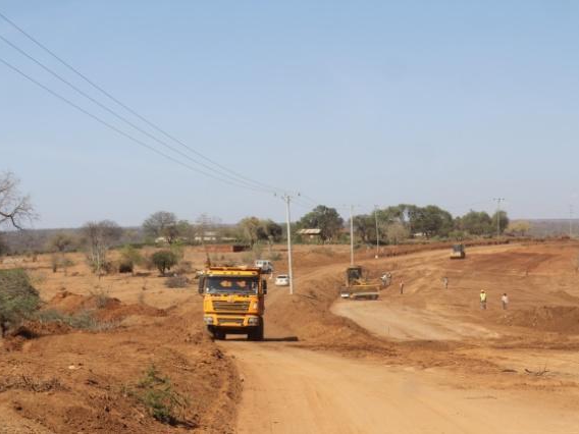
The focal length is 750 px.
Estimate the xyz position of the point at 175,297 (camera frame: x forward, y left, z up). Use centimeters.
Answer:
(6068, 925, -660)

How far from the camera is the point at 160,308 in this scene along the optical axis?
177 ft

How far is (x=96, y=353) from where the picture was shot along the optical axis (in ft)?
73.1

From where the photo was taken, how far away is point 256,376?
71.7 feet

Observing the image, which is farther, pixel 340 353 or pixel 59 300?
pixel 59 300

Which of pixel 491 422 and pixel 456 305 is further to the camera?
pixel 456 305

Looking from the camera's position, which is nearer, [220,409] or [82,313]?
[220,409]

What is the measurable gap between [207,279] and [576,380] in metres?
15.7

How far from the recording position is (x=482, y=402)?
18.1 meters

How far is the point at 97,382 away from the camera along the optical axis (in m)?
14.8

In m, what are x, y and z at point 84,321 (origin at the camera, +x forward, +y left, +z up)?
(36.08, 9.95, -5.06)

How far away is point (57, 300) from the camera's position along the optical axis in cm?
5169

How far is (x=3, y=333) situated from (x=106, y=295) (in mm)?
20901

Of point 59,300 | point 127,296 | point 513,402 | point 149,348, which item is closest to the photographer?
point 513,402

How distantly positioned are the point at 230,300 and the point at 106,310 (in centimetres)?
1562

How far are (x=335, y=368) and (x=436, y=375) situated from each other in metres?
3.24

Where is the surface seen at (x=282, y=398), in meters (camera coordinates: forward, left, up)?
(18.08, 0.16, -4.41)

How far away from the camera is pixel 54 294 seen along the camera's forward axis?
203ft

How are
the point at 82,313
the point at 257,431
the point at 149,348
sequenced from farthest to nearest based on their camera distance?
1. the point at 82,313
2. the point at 149,348
3. the point at 257,431

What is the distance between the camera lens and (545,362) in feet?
89.4

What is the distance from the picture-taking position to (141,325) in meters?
38.5

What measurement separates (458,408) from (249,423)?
16.9 feet

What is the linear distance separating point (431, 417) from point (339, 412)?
1974 millimetres
